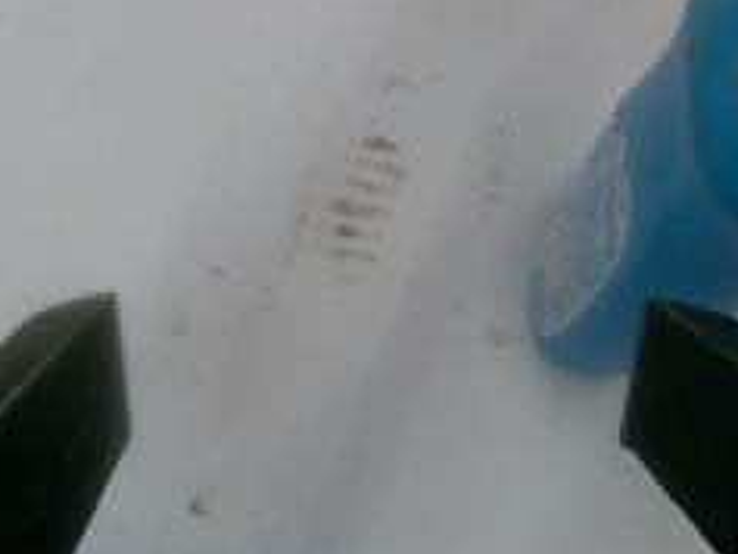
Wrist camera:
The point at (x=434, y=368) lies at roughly 28.8 cm from the camera.
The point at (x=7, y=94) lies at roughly 32.8 cm from the camera.
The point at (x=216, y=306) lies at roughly 29.5 cm from the camera.
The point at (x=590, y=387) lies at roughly 28.6 cm from the camera.
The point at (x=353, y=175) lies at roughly 31.4 cm from the camera.
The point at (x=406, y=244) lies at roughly 30.5 cm from the camera.
